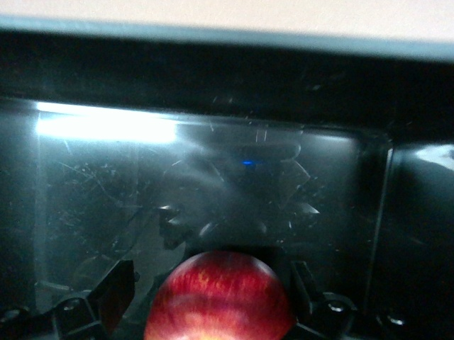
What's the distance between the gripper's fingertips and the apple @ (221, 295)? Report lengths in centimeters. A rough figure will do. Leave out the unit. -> 6
